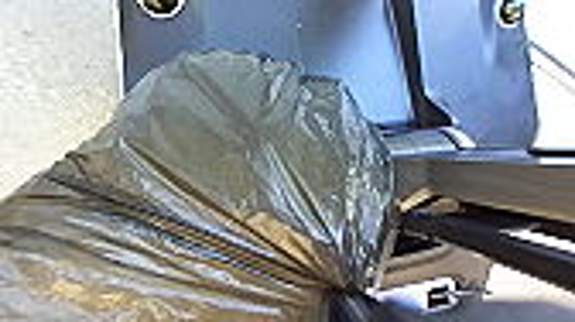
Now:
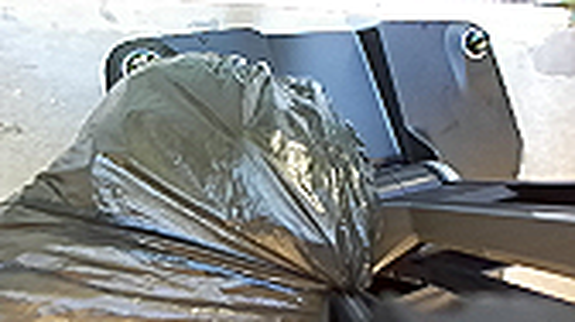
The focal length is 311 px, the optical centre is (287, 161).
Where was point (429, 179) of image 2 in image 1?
[444, 144]
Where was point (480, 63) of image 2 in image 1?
[510, 33]
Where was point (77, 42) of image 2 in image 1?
out of view
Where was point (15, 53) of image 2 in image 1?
out of view
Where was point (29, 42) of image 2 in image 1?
out of view
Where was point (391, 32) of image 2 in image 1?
out of view
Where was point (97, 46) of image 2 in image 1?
out of view
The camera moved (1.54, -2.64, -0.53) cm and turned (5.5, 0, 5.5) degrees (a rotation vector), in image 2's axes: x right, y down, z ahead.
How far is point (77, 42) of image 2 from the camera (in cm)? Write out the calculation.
Same point in image 1: out of view, so can't triangulate
Depth by eye ≈ 65.1 cm
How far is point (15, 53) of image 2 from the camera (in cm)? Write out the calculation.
Same point in image 1: out of view, so can't triangulate
Depth by eye ≈ 61.7 cm
